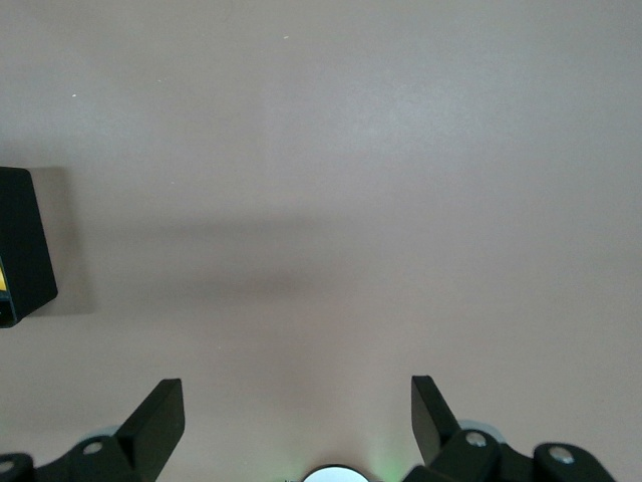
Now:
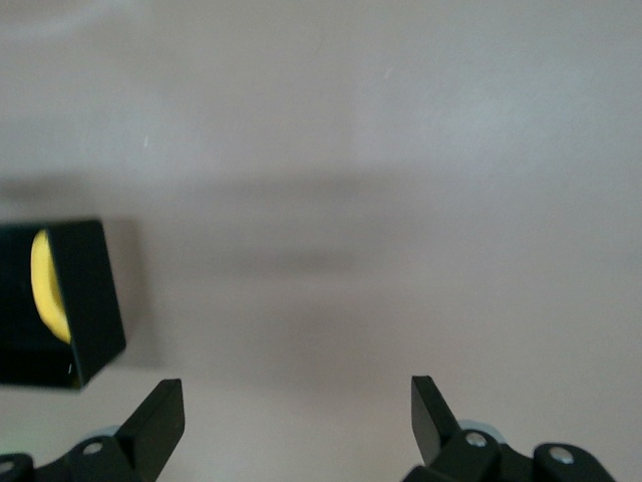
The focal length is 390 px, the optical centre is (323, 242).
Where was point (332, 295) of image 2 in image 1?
[250, 228]
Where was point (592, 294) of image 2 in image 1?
[450, 211]
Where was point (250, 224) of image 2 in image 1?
[175, 169]
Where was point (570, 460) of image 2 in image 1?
on the gripper
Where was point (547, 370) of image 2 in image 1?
[423, 276]
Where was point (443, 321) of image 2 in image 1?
[342, 243]
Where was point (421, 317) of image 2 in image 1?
[324, 241]
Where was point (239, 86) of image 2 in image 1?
[161, 48]
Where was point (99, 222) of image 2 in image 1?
[27, 171]
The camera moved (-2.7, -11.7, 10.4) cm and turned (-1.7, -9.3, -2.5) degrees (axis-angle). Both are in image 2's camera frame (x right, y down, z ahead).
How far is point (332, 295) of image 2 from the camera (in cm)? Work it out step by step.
In image 1: (250, 228)
Lens distortion: small
With the camera's turn undone = (250, 228) rotated by (1.7, 9.3, 2.5) degrees = (315, 215)
Shift in y = 215 - 295 = -80 px
Pixels from centre = 215 - 242 = -27 px
Depth = (focal length * move down - pixels from centre * move ahead) / shift = (390 * (-11.7) - (-27) * 10.4) / (-80) = (-4563 - (-280.8)) / (-80) = -4282.2 / (-80) = 53.5 cm
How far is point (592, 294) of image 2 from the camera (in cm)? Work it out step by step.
In image 1: (450, 211)
Lens distortion: small
With the camera's turn undone = (450, 211) rotated by (1.7, 9.3, 2.5) degrees = (527, 204)
Shift in y = 204 - 294 = -90 px
Pixels from centre = 204 - 242 = -38 px
Depth = (focal length * move down - pixels from centre * move ahead) / shift = (390 * (-11.7) - (-38) * 10.4) / (-90) = (-4563 - (-395.2)) / (-90) = -4167.8 / (-90) = 46.3 cm
